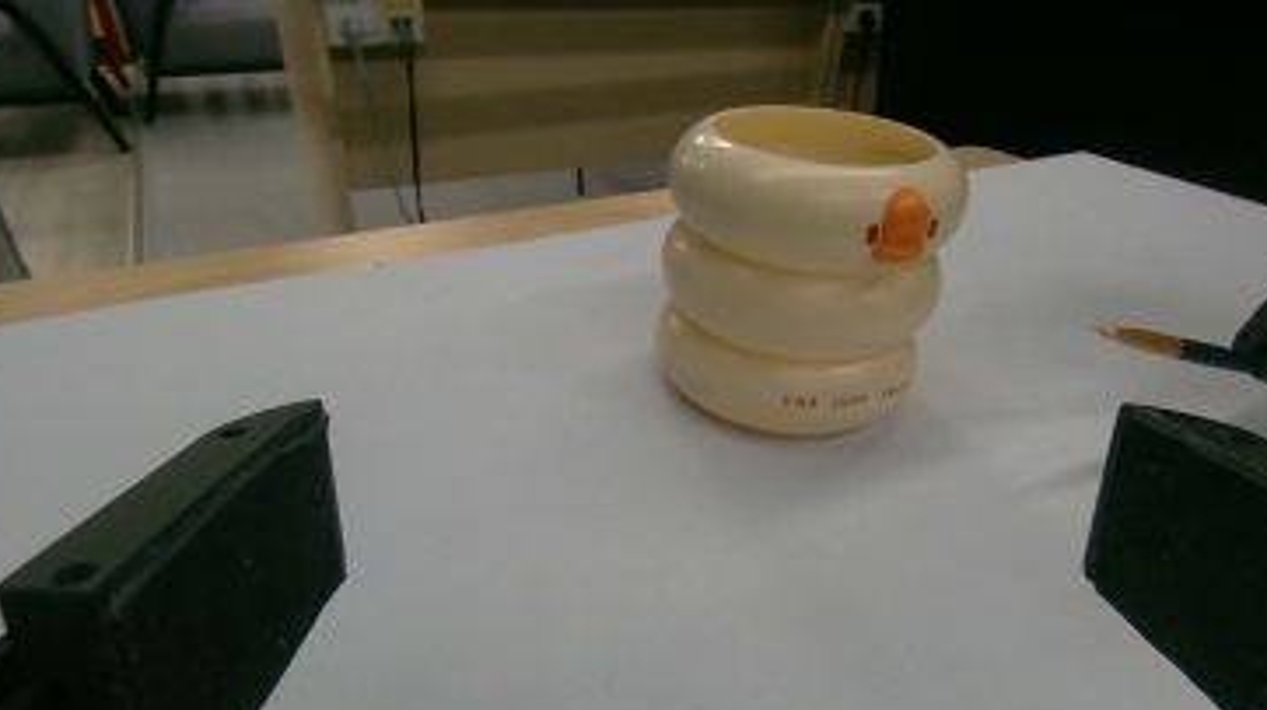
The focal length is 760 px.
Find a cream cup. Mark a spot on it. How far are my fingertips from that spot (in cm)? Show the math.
Where the fingertips would meet: pixel (702, 462), depth ≈ 11.2 cm
Cream cup: pixel (817, 187), depth ≈ 22.8 cm
Ahead = object depth - fingertip depth = 22.8 - 11.2 = 11.6 cm
Right of the fingertips ≈ 4.6 cm
Down from the fingertips ≈ -7.6 cm
Total distance = sqrt(ahead^2 + right^2 + down^2) = sqrt(11.6^2 + 4.6^2 + (-7.6)^2) = 14.6 cm
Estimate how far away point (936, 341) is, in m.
0.351
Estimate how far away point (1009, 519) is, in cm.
25.0
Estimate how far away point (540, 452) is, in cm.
26.9
